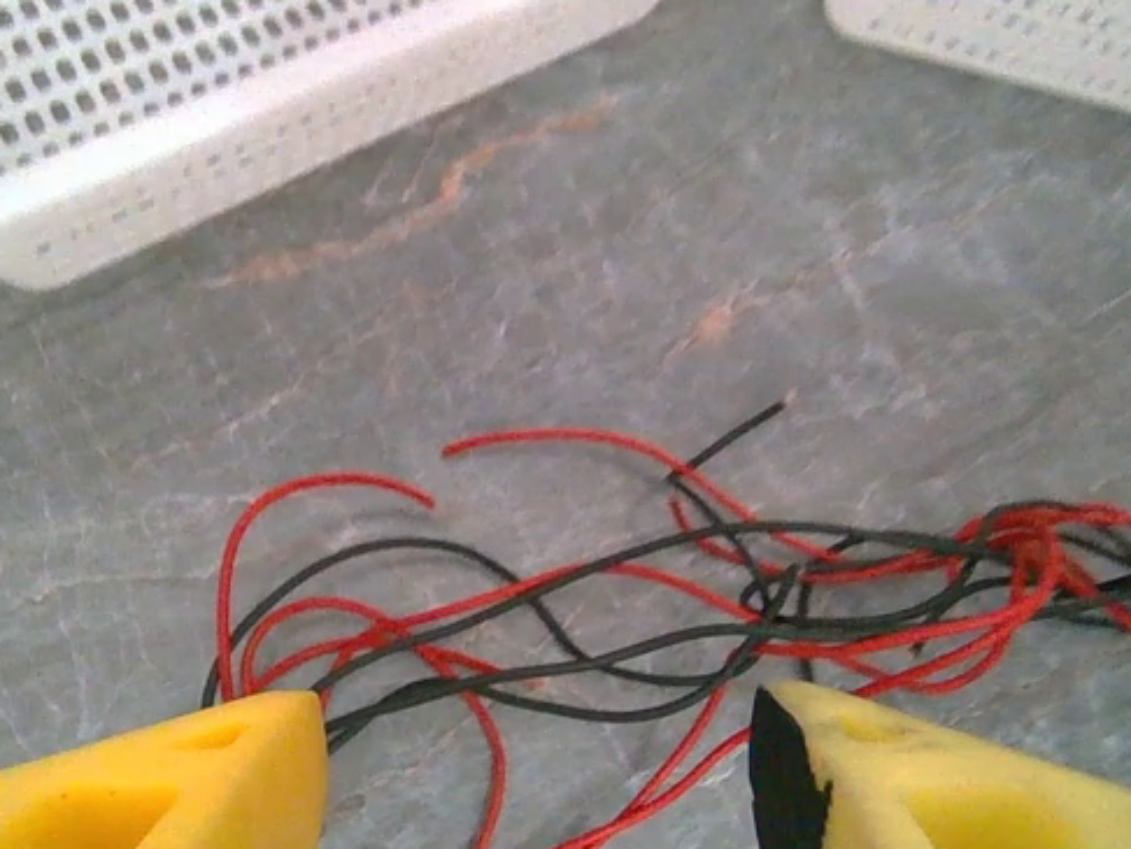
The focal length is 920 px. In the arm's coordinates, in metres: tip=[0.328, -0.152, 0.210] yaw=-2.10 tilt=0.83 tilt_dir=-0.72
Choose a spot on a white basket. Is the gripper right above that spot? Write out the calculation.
White basket: at (68, 43)
Spot straight below the gripper: (407, 736)
Offset right in the picture: about -0.134 m
Offset up in the picture: about 0.243 m
Picture right, in the arm's axes = (cos(yaw), sin(yaw)) = (cos(-2.10), sin(-2.10)) = (-0.505, -0.863)
Picture up, in the arm's axes = (-sin(yaw), cos(yaw)) = (0.863, -0.505)
Move = offset right * picture right + offset up * picture up = -0.134 * (-0.505, -0.863) + 0.243 * (0.863, -0.505) = (0.277, -0.007) m
Goal = tip + move = (0.328, -0.152) + (0.277, -0.007) = (0.605, -0.159) m
Distance to move = sqrt(0.277^2 + (-0.007)^2) = 0.277 m
Lined up (within 0.02 m)? 0.277 >= 0.02, so no
